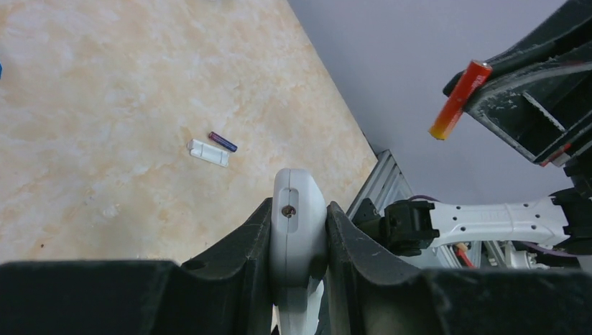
- Guess how far the spot at column 179, row 55 is from the lens. (in millimeters) No need to be exact. Spell it out.
- Four hundred thirty-seven millimetres.
- For this image, is the spot at column 207, row 38 less than 1000 millimetres away from the camera?
- Yes.
- Let me know the depth of the spot at column 481, row 80. (in millimeters) No need to be exact. Spell it out.
- One hundred fifty-two millimetres.
